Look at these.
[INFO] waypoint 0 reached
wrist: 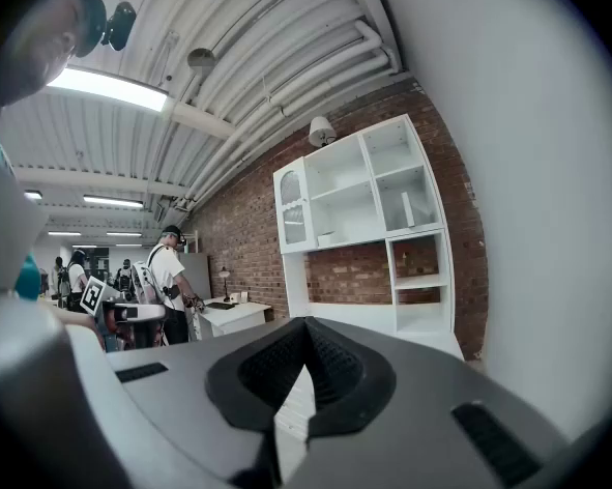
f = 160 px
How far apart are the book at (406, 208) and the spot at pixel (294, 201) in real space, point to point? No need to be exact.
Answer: 69 centimetres.
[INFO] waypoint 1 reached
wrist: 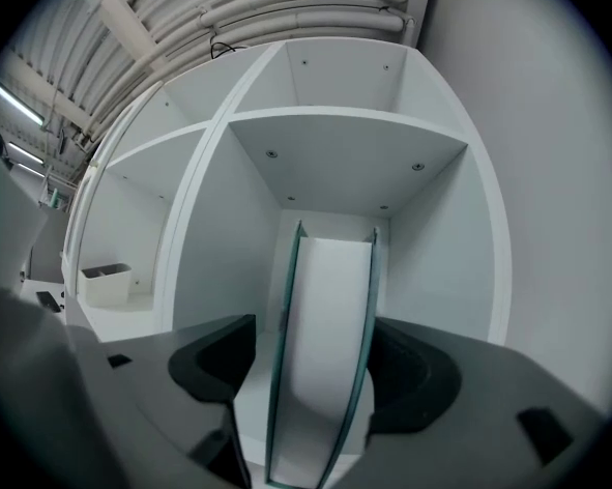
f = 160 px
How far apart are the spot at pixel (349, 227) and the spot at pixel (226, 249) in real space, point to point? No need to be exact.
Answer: 25 centimetres.
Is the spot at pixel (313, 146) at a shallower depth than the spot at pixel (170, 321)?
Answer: No.
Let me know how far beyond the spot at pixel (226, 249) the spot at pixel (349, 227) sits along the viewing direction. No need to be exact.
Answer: 16 centimetres.
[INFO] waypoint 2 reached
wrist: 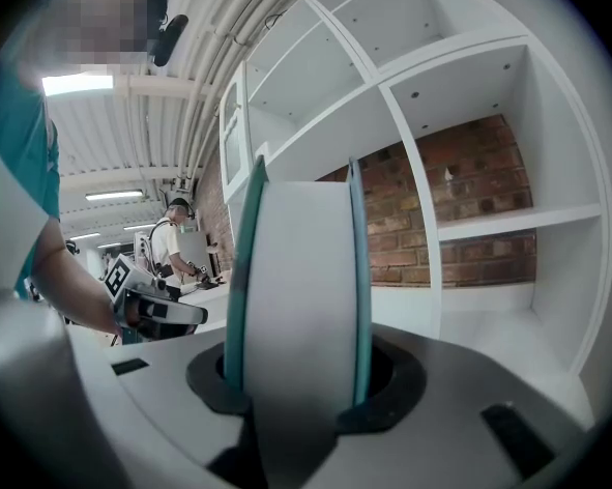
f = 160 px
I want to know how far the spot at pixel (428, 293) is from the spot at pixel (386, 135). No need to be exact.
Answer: 43 centimetres.
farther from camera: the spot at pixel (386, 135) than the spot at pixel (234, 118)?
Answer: No.
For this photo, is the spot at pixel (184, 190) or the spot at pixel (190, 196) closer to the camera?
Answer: The spot at pixel (184, 190).
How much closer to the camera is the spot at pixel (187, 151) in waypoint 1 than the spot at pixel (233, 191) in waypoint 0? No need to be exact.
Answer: 198 centimetres.
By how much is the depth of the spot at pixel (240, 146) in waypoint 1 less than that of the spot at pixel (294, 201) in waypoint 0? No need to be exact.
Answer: 88 centimetres.
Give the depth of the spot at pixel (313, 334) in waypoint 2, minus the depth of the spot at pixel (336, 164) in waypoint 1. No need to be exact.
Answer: -11 centimetres.
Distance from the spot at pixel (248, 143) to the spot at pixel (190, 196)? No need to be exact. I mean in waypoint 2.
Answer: 374 centimetres.
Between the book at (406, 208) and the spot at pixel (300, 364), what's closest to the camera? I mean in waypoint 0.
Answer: The spot at pixel (300, 364).
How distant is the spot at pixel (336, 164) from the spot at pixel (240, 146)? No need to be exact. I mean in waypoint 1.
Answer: 12 centimetres.
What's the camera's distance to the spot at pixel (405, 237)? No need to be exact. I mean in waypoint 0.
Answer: 68 centimetres.
